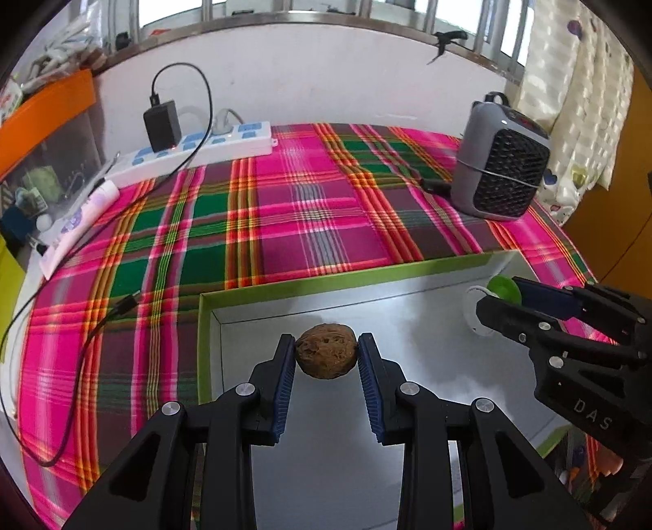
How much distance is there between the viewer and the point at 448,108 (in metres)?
0.42

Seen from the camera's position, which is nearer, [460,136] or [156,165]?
[156,165]

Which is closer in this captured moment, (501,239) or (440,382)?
(440,382)

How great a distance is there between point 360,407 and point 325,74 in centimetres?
48.7

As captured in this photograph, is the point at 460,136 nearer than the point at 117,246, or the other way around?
the point at 117,246

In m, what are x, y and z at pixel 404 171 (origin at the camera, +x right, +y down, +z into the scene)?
(0.100, -0.135, 0.289)

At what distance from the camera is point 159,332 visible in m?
0.14

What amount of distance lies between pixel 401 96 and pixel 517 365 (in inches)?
19.72

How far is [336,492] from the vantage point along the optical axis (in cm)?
9.5

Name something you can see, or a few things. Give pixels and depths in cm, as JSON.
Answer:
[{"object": "walnut", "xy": [325, 352], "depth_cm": 10.4}, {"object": "plaid cloth", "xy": [285, 212], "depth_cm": 21.9}, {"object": "green-and-white spool", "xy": [503, 288], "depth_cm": 13.6}, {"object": "box", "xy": [285, 292], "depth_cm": 13.8}]

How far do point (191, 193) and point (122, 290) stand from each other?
5.16 inches

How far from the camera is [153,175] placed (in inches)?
10.03

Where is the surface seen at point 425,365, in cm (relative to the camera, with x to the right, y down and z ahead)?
(6.3, 5.5, 14.2)

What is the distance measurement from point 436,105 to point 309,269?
50.2 cm

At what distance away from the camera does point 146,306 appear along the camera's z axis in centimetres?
15.2

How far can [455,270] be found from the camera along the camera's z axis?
0.533ft

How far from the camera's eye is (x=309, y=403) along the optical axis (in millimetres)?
126

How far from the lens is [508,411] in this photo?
0.394 feet
